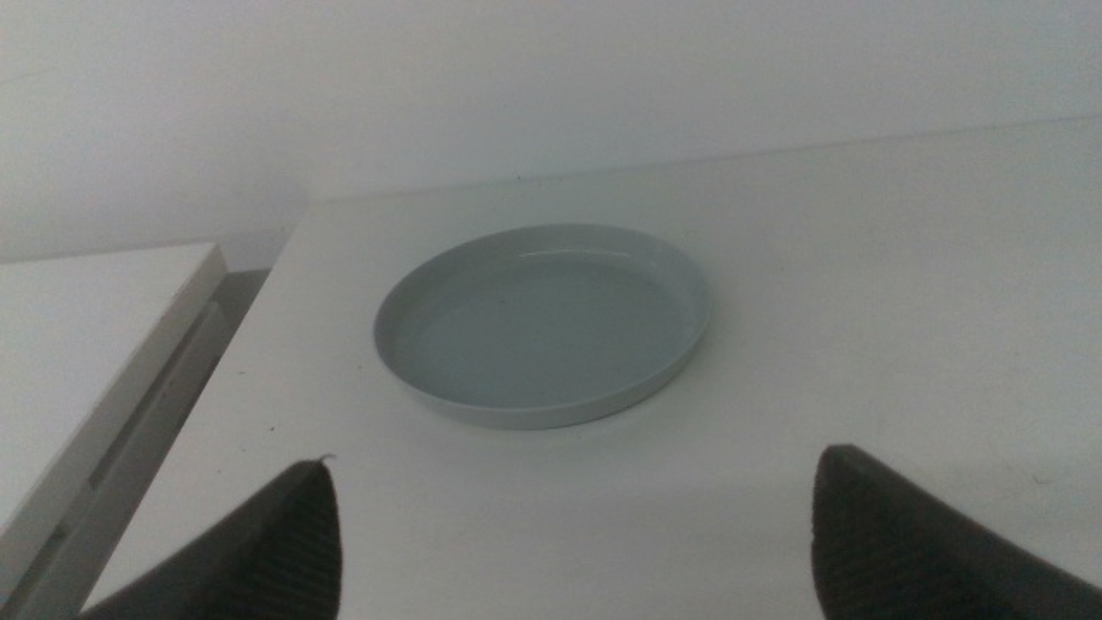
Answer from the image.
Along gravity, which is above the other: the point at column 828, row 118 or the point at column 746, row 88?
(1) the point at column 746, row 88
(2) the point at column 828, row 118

1

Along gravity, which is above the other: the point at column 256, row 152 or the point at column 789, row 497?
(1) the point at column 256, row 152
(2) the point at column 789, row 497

1

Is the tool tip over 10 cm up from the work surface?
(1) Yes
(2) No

1

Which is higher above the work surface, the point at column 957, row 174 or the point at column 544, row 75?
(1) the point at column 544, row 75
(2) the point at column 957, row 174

1

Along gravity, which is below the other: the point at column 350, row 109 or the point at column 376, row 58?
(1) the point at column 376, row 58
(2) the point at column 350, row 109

2

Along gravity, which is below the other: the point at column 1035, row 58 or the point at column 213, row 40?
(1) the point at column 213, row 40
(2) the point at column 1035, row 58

2

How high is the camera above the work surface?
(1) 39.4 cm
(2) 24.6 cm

2

